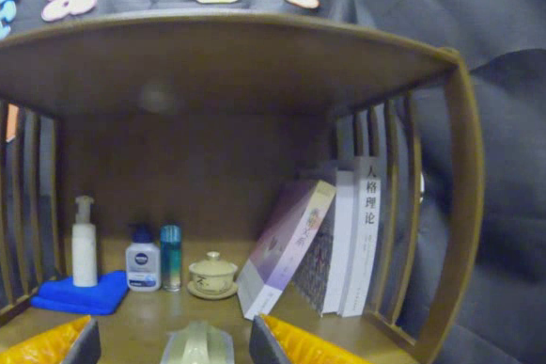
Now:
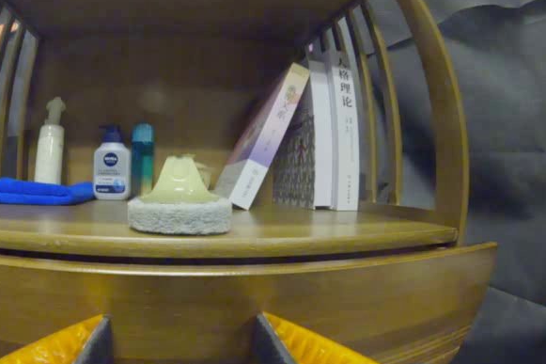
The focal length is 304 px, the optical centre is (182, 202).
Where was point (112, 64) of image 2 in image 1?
[134, 151]
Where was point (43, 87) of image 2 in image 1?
[70, 167]
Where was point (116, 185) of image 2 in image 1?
[147, 280]
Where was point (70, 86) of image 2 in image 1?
[96, 168]
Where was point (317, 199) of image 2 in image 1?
[325, 308]
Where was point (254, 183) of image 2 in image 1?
[270, 302]
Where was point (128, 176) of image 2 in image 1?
[158, 272]
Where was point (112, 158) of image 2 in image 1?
[142, 258]
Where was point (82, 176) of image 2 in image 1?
[115, 266]
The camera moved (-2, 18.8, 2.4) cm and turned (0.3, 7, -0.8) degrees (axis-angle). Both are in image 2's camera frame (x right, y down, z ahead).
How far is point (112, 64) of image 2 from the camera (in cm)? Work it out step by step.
Match in image 1: (134, 151)
Lens distortion: too large to triangulate
Depth by eye ≈ 49.5 cm
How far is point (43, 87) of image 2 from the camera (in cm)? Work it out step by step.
Match in image 1: (70, 167)
Lens distortion: too large to triangulate
Depth by eye ≈ 49.5 cm
